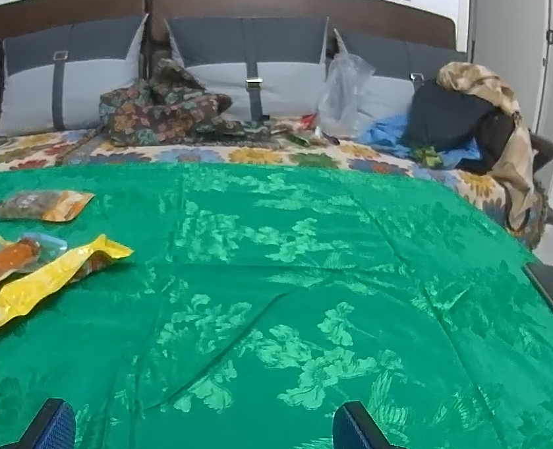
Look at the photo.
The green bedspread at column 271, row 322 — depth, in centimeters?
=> Close to 31.0 centimeters.
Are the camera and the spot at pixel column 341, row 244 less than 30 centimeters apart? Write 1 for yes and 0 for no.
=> 0
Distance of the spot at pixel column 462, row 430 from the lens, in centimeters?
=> I'd say 22.4 centimeters.
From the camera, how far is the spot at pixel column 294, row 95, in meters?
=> About 1.380 meters from the camera.
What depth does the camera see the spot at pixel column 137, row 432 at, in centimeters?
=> That's 19.8 centimeters.
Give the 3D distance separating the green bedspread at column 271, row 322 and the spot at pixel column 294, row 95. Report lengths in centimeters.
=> Roughly 119.5 centimeters in a straight line.
